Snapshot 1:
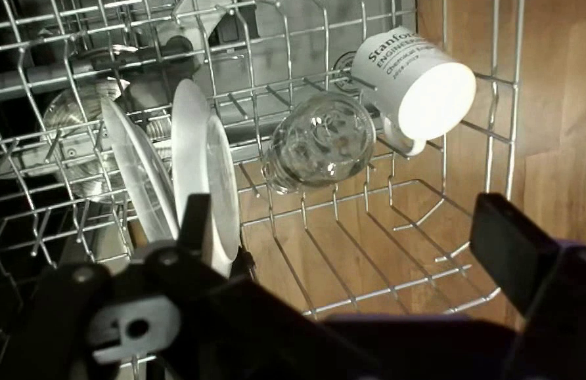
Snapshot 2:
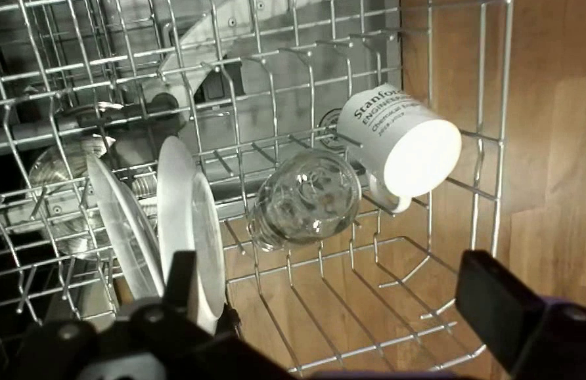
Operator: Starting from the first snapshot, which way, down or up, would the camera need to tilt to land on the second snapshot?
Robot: Up
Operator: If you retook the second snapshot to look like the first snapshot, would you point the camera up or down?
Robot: Down
